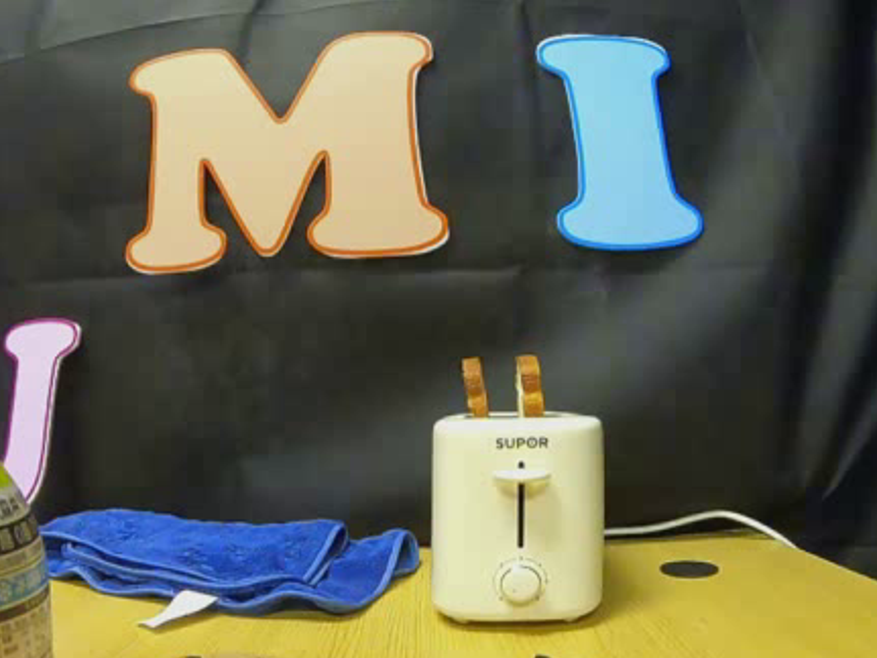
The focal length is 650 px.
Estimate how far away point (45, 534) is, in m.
0.574
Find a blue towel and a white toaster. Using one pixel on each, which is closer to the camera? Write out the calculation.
Blue towel: pixel (143, 553), depth ~ 57.2 cm
White toaster: pixel (513, 467), depth ~ 44.5 cm
Comparison: 44.5 < 57.2
Closer to the camera: white toaster
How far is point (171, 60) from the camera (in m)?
0.726
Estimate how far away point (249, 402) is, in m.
0.744
